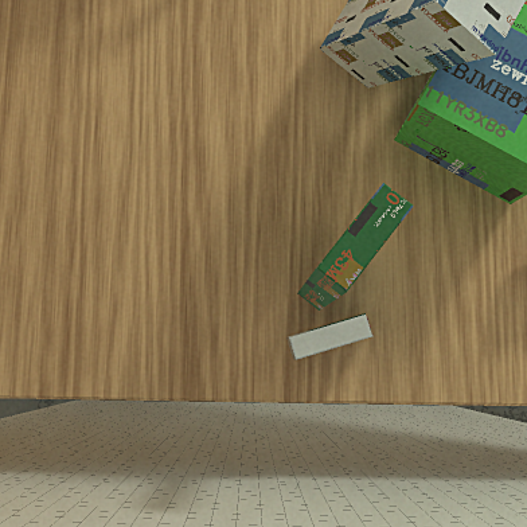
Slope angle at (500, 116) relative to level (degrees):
0
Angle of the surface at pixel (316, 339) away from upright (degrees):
90
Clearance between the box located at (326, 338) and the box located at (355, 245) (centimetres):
1.1
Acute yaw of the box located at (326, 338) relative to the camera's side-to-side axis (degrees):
17
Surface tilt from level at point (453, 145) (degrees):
90
